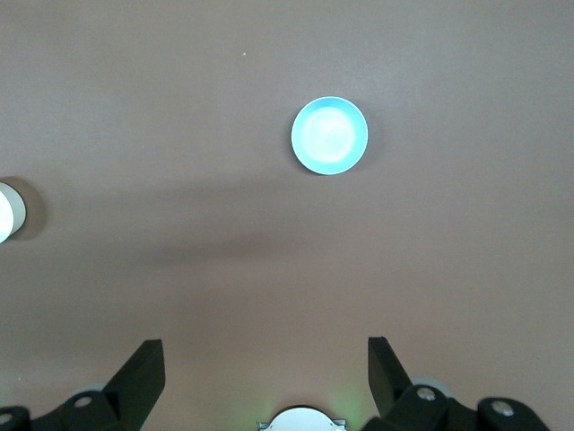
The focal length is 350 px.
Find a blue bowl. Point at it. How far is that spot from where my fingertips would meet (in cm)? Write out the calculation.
Where the fingertips would meet: at (266, 343), depth ≈ 16.4 cm
Blue bowl: at (329, 136), depth ≈ 58.0 cm
Ahead = object depth − fingertip depth = 58.0 − 16.4 = 41.6 cm
Right of the fingertips ≈ 7.8 cm
Down from the fingertips ≈ -19.5 cm
Straight-line distance = √(ahead² + right² + down²) = √(41.6² + 7.8² + (-19.5)²) = 46.6 cm
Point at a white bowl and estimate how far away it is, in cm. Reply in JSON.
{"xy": [7, 212], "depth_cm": 58.5}
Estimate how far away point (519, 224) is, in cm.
60.4
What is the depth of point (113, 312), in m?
0.677
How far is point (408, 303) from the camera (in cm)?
64.6
